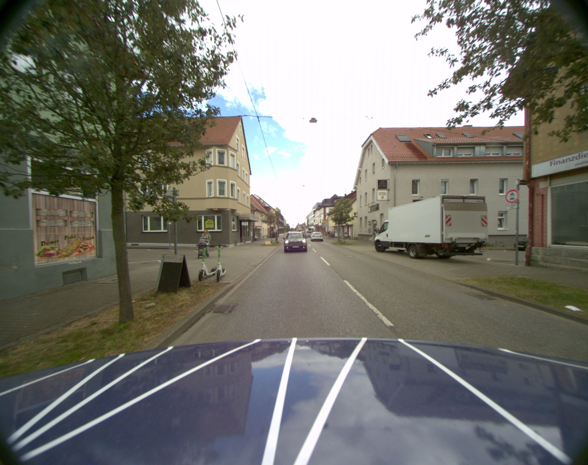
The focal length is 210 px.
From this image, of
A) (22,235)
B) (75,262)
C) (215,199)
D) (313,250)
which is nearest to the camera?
(22,235)

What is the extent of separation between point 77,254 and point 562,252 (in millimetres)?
16055

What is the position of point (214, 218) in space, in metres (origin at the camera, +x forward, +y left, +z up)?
(24.86, 9.65, 1.89)

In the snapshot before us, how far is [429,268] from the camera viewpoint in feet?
29.3

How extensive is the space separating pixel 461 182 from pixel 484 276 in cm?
1712

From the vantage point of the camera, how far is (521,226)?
20025mm

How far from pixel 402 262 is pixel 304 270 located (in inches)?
215

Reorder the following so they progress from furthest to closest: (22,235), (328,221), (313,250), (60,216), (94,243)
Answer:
(328,221)
(313,250)
(94,243)
(60,216)
(22,235)

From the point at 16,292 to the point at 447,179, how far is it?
87.9 ft

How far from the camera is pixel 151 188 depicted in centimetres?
311

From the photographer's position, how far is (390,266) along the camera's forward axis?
994 centimetres

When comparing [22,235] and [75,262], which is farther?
[75,262]

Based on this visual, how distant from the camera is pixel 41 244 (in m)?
5.43

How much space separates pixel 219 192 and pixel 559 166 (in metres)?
21.1

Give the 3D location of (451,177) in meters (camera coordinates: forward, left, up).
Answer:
(19.87, -15.07, 5.48)

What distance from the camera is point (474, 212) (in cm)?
902

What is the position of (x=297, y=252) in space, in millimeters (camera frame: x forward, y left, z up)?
(16407, -180, -1409)

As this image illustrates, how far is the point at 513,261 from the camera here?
11.6 metres

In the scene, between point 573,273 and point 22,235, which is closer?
point 22,235

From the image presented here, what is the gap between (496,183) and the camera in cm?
1990

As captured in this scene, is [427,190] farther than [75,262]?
Yes

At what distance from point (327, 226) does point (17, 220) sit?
176 feet

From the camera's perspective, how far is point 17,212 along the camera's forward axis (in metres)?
4.92
